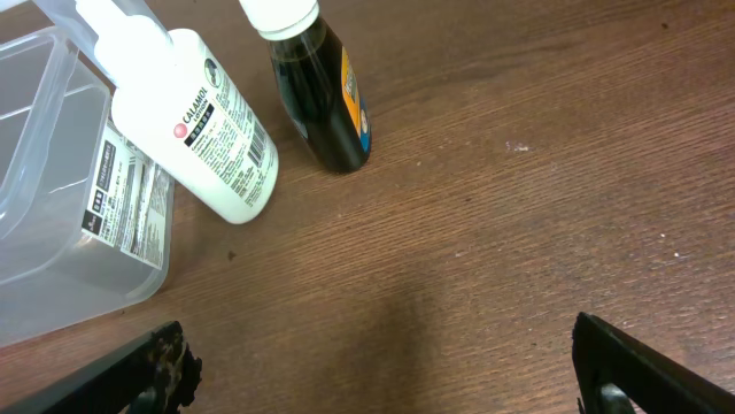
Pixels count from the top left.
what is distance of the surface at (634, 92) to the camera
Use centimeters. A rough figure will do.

21

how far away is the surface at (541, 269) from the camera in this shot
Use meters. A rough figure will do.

0.18

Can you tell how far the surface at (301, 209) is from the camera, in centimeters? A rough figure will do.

22

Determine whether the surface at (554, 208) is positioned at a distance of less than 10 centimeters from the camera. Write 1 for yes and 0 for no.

0

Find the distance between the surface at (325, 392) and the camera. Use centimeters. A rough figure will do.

17

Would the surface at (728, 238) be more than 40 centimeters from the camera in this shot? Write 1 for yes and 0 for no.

0

